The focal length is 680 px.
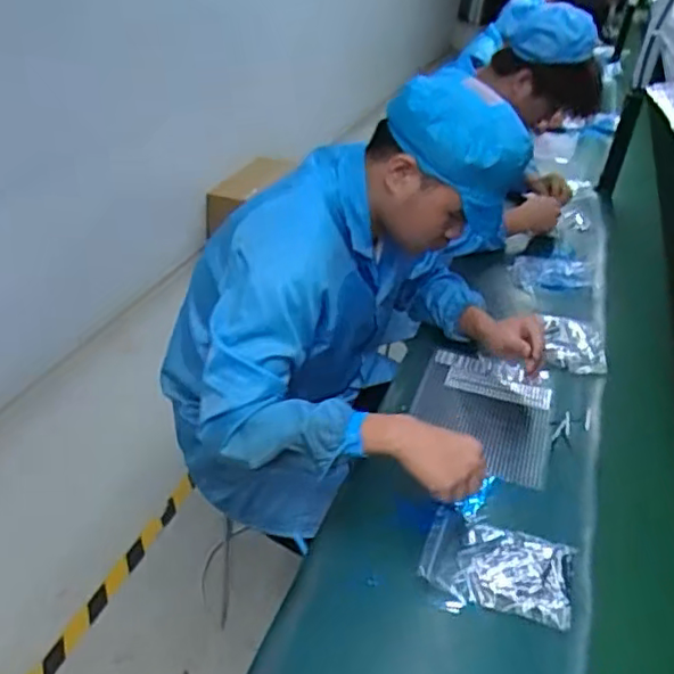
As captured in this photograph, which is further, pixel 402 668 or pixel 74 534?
pixel 74 534

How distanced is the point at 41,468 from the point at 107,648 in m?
0.473

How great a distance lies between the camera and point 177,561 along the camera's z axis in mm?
1675

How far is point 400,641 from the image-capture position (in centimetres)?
79.0

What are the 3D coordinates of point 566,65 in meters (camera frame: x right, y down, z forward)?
(0.492, -0.582, 1.467)

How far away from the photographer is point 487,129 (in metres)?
0.867

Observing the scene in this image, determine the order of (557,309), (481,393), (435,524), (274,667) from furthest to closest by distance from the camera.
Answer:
(557,309) > (481,393) > (435,524) > (274,667)

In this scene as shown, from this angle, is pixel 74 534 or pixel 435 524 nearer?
pixel 435 524

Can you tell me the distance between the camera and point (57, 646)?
4.897 feet

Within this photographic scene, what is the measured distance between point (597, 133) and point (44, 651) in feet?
7.371

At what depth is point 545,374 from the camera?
1.297m

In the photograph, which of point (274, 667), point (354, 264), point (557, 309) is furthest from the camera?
point (557, 309)

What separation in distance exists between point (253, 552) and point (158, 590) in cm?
23.8

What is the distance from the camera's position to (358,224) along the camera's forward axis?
3.337ft

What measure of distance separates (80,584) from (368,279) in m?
1.036

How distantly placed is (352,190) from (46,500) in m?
1.166

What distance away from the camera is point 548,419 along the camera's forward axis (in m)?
1.123

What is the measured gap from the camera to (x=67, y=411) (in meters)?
1.825

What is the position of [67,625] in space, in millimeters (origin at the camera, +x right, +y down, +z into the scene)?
(-599, 642, 1521)

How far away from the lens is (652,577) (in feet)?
3.061

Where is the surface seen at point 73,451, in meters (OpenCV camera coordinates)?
(-0.682, 0.296, 1.770)

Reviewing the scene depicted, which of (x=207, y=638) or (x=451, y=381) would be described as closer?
(x=451, y=381)

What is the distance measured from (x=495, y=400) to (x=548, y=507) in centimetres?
25.5
